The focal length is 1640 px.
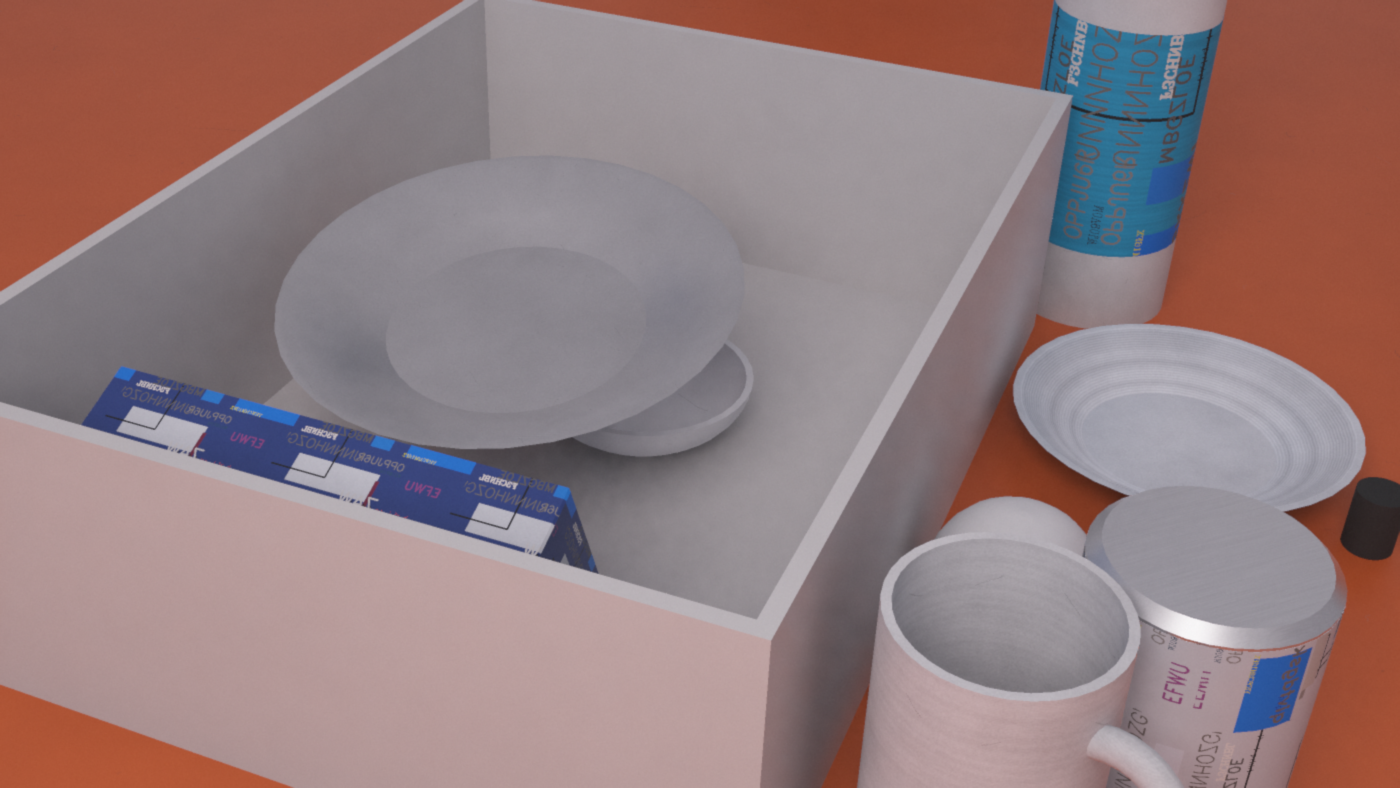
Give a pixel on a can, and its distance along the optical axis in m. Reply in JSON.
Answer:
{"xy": [1220, 630], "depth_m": 0.449}

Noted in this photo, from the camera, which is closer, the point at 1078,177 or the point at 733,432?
the point at 733,432

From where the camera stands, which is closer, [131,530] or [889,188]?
[131,530]

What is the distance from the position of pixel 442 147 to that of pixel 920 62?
0.400 m

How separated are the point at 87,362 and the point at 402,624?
0.202 m

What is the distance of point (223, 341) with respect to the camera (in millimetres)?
677

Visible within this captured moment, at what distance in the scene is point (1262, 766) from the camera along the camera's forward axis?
47.6 cm

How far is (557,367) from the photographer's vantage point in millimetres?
634

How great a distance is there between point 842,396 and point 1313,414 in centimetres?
20.5

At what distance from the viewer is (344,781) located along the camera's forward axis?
52.2cm

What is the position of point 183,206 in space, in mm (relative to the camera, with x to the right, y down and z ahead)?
(-198, -72, 632)

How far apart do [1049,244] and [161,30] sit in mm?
629

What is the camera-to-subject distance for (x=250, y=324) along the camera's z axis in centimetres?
69.3

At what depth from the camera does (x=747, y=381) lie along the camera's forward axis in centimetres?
69.8

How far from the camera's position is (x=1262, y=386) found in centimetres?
73.8

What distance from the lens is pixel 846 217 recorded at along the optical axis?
0.804m

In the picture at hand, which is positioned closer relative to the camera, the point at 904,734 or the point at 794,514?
the point at 904,734

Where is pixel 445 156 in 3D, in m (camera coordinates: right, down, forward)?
(-0.127, -0.118, 0.820)
